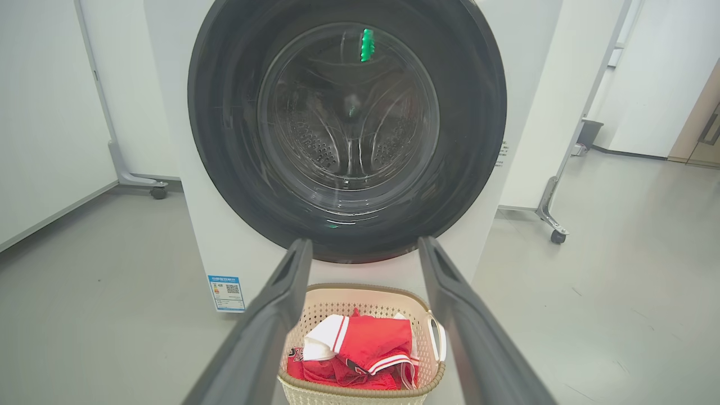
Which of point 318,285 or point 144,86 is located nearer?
point 318,285

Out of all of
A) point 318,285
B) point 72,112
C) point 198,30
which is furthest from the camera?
point 72,112

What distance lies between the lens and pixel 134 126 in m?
0.97

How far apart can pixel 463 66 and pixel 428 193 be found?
0.671ft

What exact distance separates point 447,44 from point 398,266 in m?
0.42

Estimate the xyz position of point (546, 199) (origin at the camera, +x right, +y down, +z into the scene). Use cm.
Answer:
(79.2, -7.3, 116.5)

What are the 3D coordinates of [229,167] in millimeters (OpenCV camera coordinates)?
(-225, -82, 461)

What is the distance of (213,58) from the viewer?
1.272 ft

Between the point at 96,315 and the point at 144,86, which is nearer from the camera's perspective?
the point at 96,315

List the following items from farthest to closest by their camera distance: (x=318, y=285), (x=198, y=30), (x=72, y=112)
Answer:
(x=72, y=112) → (x=318, y=285) → (x=198, y=30)

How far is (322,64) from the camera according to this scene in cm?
44.4

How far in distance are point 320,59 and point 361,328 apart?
18.37 inches

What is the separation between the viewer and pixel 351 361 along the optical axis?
0.46 m

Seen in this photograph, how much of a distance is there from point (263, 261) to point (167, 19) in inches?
17.10

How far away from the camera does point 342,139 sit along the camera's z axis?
1.690 feet

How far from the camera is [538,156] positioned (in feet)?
3.59

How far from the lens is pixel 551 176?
1.13 meters

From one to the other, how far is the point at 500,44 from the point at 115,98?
1.21m

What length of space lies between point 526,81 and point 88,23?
1.26m

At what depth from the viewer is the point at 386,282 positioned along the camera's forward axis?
62.0 centimetres

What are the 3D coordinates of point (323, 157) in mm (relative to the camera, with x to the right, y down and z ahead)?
(-74, -113, 530)

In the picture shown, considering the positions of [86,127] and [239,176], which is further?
[86,127]

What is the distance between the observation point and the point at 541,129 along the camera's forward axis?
1045mm
